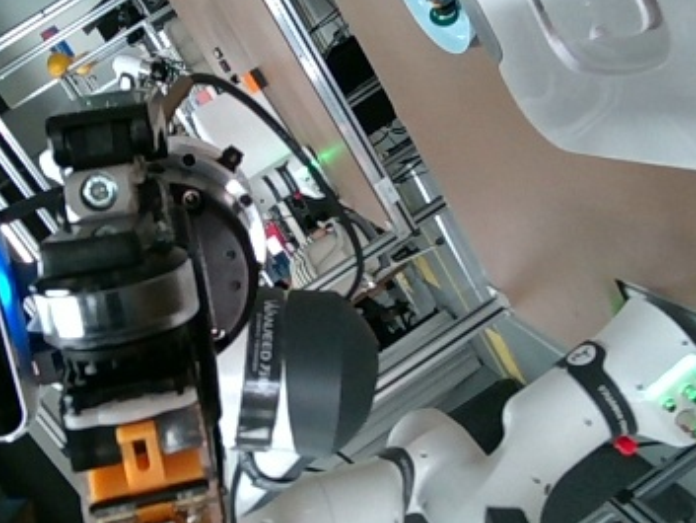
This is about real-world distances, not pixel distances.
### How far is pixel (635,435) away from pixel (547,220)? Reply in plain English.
Roughly 13.3 inches in a straight line.

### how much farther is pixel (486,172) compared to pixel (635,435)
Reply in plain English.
Roughly 11.5 inches.

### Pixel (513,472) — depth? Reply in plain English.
The depth is 37.0 inches.

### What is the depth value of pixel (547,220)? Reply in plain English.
Roughly 45.7 inches from the viewpoint.

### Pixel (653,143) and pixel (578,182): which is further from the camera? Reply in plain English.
The more distant is pixel (578,182).

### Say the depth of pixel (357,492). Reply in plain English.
Around 36.6 inches.

